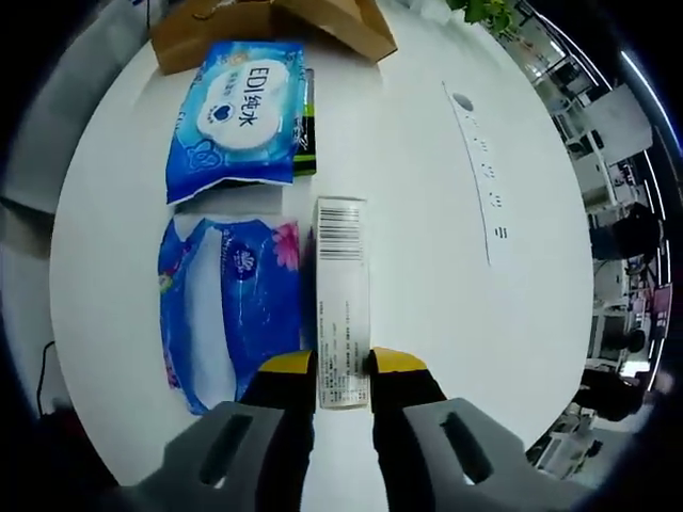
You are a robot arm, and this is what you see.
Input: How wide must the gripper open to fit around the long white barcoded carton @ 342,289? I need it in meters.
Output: roughly 0.027 meters
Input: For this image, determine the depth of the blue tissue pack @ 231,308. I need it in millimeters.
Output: Looks like 101 millimeters.
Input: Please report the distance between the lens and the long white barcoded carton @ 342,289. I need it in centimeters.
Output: 11.1 centimeters.
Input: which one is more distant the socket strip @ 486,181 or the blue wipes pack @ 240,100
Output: The farther one is the socket strip.
